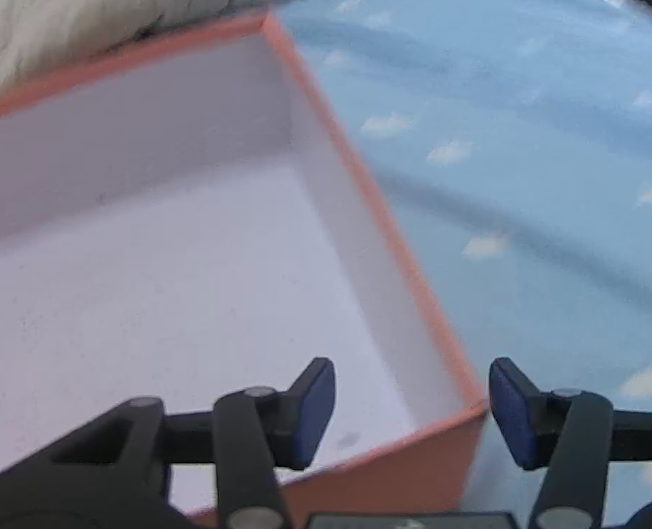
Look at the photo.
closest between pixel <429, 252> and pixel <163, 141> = pixel <429, 252>
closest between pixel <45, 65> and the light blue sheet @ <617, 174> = light blue sheet @ <617, 174>
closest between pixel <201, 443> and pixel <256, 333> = pixel <201, 443>
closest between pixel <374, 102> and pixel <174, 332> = pixel <174, 332>
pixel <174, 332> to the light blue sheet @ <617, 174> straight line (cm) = 33.5
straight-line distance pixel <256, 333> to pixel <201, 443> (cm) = 21.1
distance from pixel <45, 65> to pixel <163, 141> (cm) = 26.1
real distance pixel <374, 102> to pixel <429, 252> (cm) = 17.2
